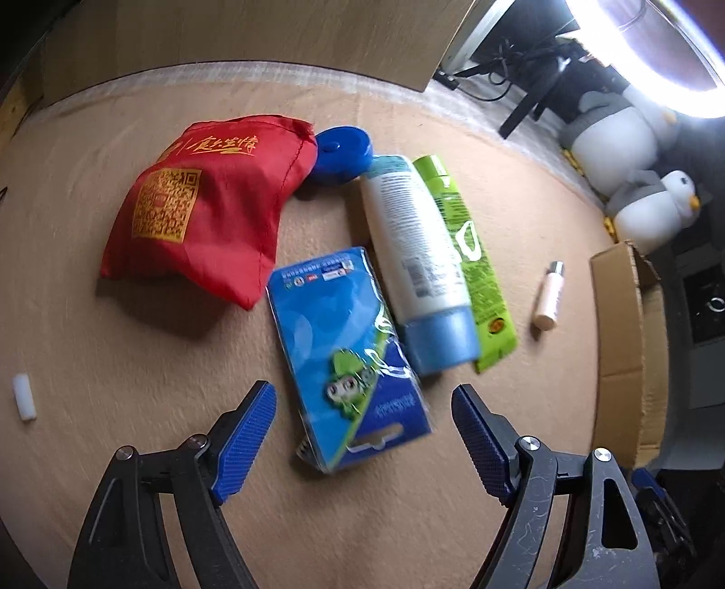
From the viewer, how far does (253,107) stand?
0.175 meters

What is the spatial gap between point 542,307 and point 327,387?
0.588 ft

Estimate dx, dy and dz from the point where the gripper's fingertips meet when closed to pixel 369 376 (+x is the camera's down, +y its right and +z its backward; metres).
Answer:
(-0.002, 0.003, -0.003)

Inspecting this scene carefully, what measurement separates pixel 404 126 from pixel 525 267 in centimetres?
16.9

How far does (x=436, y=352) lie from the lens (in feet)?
0.462

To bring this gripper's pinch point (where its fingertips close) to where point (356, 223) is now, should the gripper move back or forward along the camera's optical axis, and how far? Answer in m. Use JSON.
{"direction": "forward", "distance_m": 0.044}

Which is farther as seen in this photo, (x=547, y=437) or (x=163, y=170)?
(x=547, y=437)

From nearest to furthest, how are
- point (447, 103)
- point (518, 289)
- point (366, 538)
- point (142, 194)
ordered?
1. point (142, 194)
2. point (366, 538)
3. point (518, 289)
4. point (447, 103)

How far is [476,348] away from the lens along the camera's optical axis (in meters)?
0.147

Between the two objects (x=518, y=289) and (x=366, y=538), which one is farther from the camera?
(x=518, y=289)

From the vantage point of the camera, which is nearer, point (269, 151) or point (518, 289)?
point (269, 151)

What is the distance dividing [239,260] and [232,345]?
0.047 metres

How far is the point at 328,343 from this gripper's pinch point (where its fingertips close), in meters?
0.026

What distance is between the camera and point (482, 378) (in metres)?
0.176

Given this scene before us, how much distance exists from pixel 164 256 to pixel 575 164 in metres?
0.571

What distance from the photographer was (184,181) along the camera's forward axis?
0.331 ft

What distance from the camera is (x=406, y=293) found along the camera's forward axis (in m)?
0.146

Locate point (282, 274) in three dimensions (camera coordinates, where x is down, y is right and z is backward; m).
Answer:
(-0.019, -0.045, -0.149)

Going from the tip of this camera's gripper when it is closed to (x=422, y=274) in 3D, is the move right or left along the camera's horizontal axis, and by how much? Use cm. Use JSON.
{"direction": "right", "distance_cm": 3.2}

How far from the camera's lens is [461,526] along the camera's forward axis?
14.6cm

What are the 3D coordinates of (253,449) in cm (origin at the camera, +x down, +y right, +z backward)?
(5.0, -3.9, -8.5)

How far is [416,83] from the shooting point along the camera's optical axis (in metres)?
0.234

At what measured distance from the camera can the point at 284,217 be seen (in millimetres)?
161

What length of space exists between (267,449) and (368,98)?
0.961 feet

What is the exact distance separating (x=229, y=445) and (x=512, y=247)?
0.245 m

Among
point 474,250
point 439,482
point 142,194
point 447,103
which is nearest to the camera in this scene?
point 142,194

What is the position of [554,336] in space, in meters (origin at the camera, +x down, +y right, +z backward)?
(0.025, 0.174, -0.210)
